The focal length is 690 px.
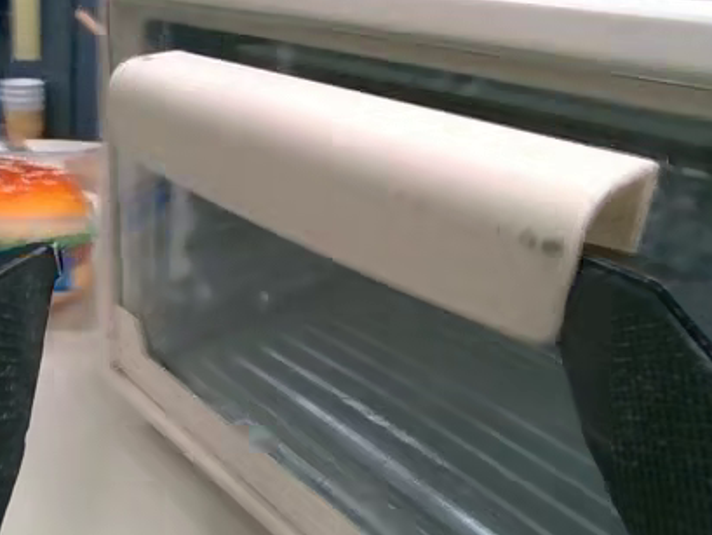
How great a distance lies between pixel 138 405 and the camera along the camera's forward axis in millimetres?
266

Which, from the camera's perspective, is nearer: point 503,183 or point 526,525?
point 503,183

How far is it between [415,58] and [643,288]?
113 millimetres

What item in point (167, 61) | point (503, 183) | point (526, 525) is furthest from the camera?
point (526, 525)

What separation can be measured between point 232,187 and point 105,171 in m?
0.125

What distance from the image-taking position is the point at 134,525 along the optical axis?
0.822 ft

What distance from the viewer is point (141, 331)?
264 mm

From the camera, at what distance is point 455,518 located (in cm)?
22.2

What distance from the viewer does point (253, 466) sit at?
236 mm

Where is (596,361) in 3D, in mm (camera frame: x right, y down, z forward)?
(29, 11, 88)

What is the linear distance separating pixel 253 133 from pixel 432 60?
0.211 feet

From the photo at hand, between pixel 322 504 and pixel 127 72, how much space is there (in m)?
0.142

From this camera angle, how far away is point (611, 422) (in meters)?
0.085

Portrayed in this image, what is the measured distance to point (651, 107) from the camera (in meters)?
0.148

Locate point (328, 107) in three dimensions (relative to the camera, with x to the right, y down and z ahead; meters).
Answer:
(-0.005, -0.030, 0.127)

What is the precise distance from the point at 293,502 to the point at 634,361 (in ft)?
0.545

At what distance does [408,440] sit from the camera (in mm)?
256

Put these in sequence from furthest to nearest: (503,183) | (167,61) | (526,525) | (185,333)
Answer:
1. (185,333)
2. (526,525)
3. (167,61)
4. (503,183)

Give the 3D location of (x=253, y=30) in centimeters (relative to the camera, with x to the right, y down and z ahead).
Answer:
(-3.2, -7.4, 20.8)

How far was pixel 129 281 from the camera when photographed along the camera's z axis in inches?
10.20

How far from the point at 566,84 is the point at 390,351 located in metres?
0.174

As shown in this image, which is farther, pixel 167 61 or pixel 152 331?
pixel 152 331

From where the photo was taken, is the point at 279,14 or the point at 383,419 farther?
the point at 383,419
